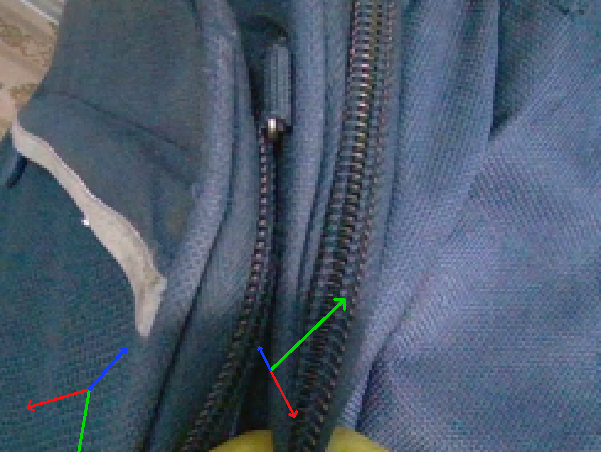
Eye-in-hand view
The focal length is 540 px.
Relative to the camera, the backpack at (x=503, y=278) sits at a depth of 103 mm.
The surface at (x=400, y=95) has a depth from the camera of 91 mm.
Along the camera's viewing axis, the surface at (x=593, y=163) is 111 mm out.
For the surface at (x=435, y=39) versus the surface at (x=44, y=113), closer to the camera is the surface at (x=435, y=39).
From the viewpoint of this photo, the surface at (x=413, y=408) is 92 mm away.
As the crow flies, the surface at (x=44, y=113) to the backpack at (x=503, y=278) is 109 mm.
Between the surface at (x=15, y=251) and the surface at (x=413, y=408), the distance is 108 mm.
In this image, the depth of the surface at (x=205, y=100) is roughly 83 mm.
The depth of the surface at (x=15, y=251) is 138 mm.
